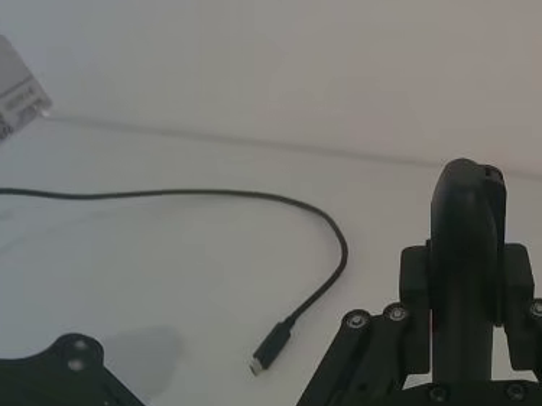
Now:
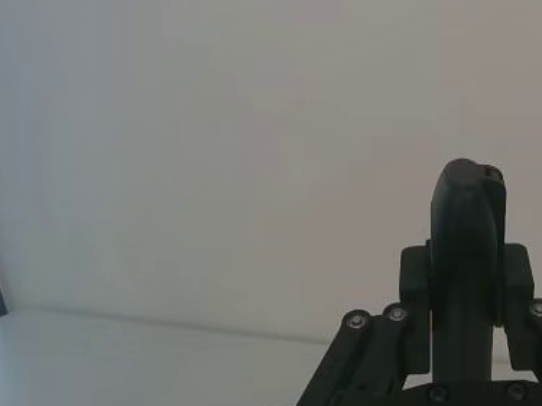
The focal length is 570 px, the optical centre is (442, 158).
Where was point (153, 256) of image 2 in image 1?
[73, 42]
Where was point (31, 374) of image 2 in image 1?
out of view
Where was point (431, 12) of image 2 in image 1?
out of view
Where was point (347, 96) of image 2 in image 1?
out of view
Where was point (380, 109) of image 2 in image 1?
out of view
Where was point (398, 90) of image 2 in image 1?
out of view
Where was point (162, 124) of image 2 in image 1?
out of view
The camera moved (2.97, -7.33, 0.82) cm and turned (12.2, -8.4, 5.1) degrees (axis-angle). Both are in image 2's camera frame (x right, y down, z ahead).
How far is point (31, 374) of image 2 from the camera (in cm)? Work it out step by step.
Match in image 1: out of view, so can't triangulate
Estimated depth ≈ 60.2 cm
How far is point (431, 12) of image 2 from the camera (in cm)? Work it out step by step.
Match in image 1: out of view, so can't triangulate
Estimated depth ≈ 49.1 cm
